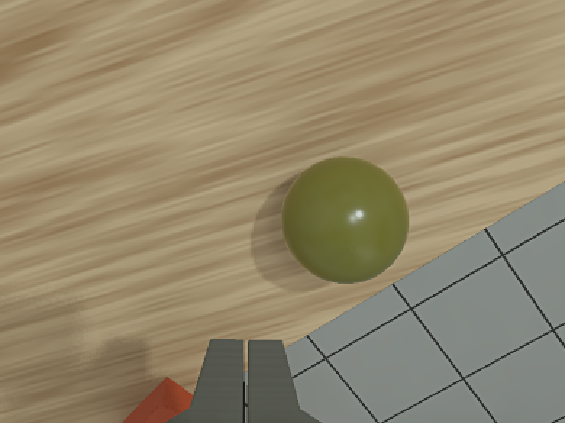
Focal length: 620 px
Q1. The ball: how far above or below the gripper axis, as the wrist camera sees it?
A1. up by 0.3 cm

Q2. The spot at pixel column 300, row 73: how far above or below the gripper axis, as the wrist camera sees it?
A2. up by 3.7 cm

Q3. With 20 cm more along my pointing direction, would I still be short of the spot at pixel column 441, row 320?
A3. no

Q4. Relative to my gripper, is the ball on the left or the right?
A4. right

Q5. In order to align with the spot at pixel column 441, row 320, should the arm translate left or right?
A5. right

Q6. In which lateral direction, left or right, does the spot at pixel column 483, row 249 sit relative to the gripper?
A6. right

